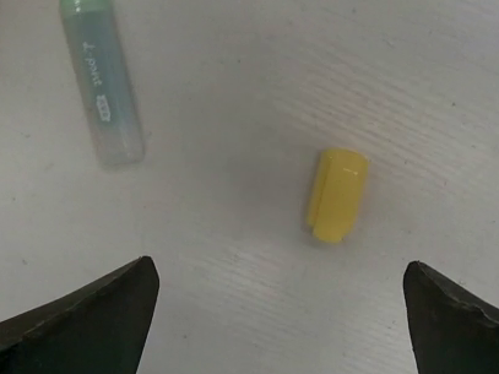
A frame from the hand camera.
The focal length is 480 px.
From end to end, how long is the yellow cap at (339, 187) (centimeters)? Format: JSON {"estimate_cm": 4.5}
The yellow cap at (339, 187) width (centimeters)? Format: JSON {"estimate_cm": 2.4}
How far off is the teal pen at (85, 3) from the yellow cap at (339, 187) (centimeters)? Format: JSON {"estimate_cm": 15.0}
